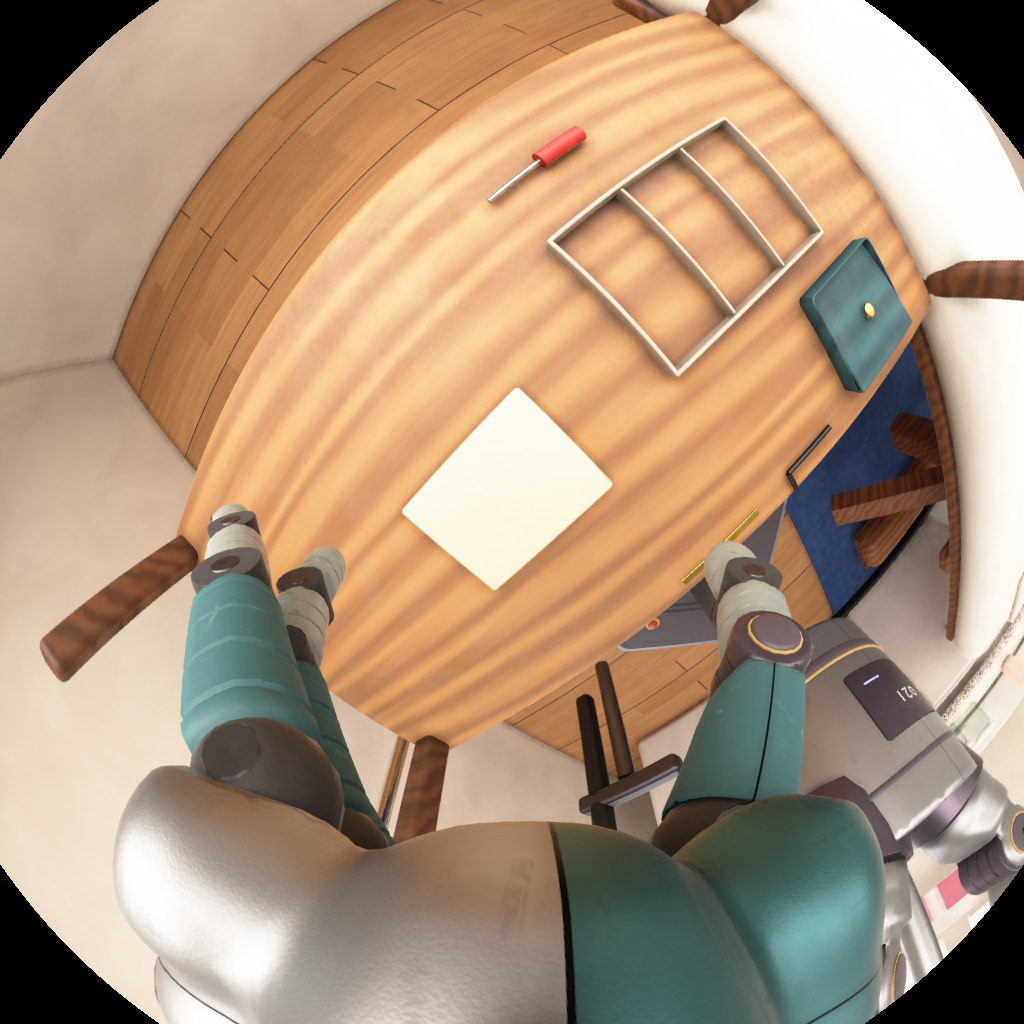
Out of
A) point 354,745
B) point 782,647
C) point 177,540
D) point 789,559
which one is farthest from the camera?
point 789,559

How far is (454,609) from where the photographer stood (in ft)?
1.45

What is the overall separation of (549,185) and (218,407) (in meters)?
1.50

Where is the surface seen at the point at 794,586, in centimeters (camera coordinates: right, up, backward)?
(132.6, -35.0, -138.7)

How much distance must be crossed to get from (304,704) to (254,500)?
43.8 cm

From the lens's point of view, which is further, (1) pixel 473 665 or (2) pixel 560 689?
(2) pixel 560 689

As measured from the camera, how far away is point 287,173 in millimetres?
807

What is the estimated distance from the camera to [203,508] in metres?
0.40

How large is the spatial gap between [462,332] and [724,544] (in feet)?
0.95

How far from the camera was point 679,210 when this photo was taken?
271mm

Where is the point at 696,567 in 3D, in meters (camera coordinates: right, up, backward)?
(0.224, -0.067, -0.414)

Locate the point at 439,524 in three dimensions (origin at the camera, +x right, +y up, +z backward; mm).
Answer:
(-77, -13, -393)

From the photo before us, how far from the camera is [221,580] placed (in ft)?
0.29

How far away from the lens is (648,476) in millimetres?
378

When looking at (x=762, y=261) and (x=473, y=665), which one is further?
(x=473, y=665)

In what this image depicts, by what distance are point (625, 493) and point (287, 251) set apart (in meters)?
1.41

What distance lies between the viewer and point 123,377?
1054 millimetres

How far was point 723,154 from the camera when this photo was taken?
0.768ft

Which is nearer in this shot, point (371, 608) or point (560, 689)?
point (371, 608)

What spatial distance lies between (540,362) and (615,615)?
1.010 ft

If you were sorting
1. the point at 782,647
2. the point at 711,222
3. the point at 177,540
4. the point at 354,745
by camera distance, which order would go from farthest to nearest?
the point at 354,745, the point at 177,540, the point at 711,222, the point at 782,647

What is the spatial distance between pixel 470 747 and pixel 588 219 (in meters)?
1.75

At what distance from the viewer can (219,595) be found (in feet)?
0.26
